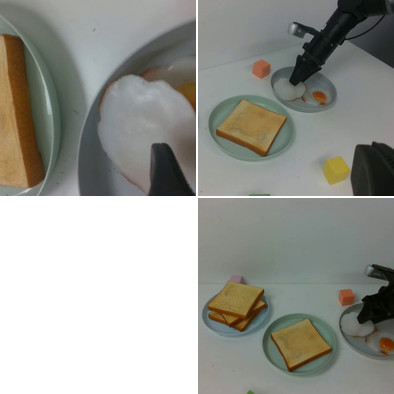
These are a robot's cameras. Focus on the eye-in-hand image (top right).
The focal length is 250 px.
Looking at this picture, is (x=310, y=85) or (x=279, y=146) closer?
(x=279, y=146)

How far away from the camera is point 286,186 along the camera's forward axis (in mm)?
468

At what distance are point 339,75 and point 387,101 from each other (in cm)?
16.8

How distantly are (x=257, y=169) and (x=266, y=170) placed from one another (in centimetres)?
1.7

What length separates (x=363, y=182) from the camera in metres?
0.102

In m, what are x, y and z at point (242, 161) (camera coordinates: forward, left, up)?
(0.486, 0.107, -0.127)

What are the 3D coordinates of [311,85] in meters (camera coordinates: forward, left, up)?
(0.728, -0.044, 0.036)

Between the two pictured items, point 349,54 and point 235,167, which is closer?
point 235,167

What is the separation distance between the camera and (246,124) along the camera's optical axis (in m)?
0.541

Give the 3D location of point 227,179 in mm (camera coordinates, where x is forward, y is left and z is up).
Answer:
(448, 128, -152)

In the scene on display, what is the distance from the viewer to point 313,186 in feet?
1.591

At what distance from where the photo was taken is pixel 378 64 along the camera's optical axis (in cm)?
93.6

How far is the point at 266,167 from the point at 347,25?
0.354 m

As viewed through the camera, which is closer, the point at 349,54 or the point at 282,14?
the point at 282,14

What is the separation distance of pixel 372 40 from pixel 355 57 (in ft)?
1.156

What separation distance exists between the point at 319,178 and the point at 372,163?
426mm

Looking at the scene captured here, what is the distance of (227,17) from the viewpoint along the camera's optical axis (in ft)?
2.055

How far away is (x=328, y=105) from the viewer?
65.8cm

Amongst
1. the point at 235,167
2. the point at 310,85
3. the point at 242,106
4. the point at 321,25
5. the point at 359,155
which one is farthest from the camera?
the point at 321,25

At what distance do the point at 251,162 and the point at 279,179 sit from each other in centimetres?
6.6

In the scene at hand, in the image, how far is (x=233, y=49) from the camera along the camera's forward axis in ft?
2.314

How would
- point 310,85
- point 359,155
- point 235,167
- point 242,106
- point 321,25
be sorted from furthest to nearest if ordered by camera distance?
1. point 321,25
2. point 310,85
3. point 242,106
4. point 235,167
5. point 359,155

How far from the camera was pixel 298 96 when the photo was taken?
66.3cm
